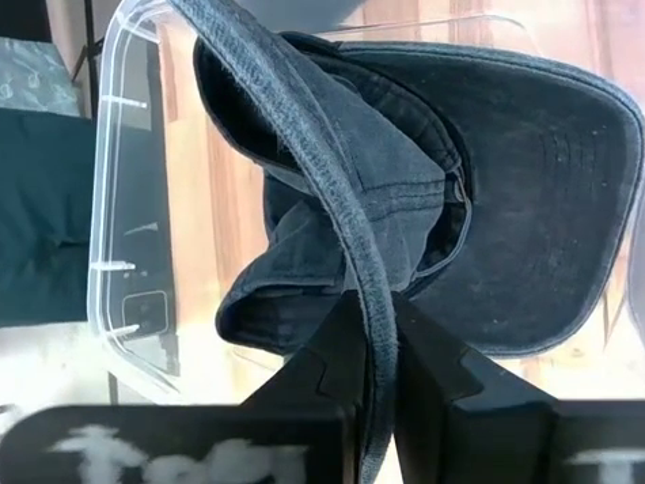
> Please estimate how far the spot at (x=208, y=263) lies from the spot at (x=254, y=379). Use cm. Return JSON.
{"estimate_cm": 11.2}
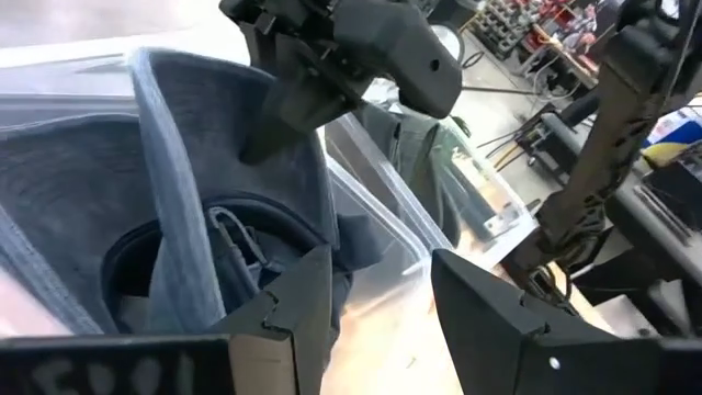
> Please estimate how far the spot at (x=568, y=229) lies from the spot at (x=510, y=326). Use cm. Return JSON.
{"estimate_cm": 53.0}
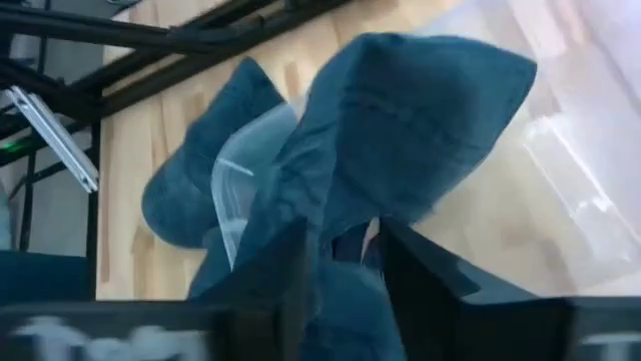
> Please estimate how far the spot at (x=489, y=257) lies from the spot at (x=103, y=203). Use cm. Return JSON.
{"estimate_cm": 46.9}
